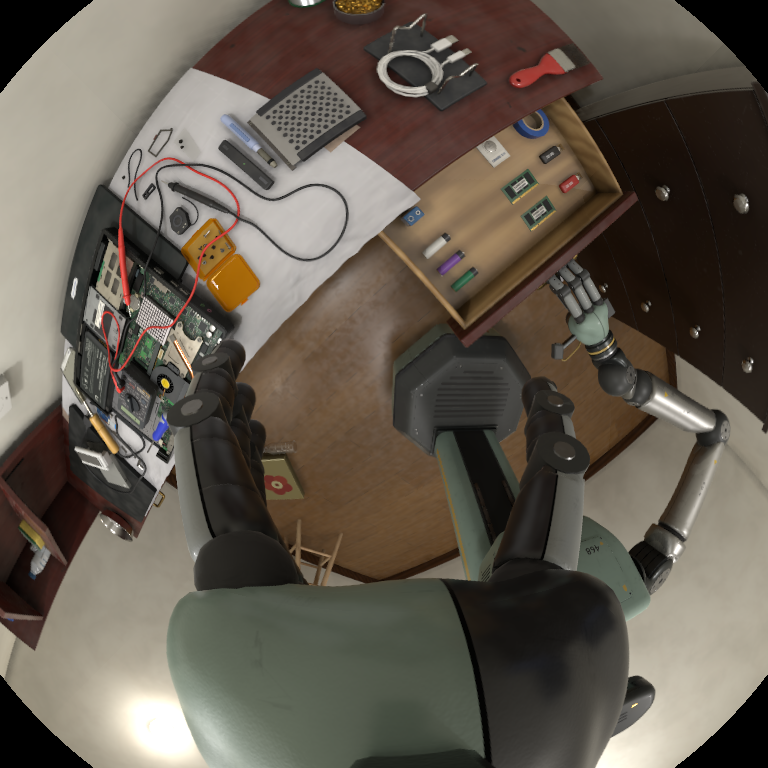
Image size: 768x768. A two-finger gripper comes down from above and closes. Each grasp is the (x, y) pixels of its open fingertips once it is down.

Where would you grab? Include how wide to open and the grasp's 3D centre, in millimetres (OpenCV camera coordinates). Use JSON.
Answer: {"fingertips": [[172, 197], [190, 244]], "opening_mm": 75, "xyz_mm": [-257, -206, 263]}

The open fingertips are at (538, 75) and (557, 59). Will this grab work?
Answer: No

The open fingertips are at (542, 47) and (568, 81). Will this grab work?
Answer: Yes

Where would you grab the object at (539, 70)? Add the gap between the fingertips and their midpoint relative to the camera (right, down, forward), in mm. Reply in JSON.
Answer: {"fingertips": [[533, 51], [562, 83]], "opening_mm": 59, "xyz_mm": [214, -413, 165]}

